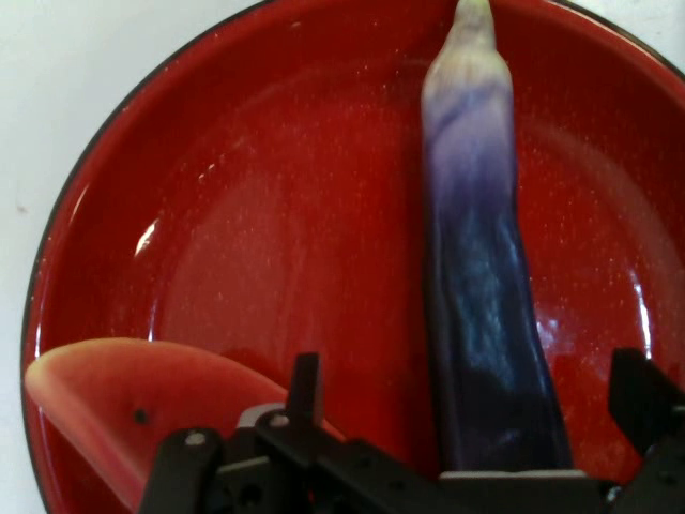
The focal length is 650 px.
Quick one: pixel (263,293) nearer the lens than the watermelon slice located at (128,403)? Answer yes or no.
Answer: No
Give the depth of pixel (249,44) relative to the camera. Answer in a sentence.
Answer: Its depth is about 23.3cm.
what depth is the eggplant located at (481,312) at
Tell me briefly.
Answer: Roughly 20.0cm from the viewpoint.
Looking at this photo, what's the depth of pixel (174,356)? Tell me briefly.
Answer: Close to 19.3cm.
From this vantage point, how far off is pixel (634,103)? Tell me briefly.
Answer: About 21.2cm.
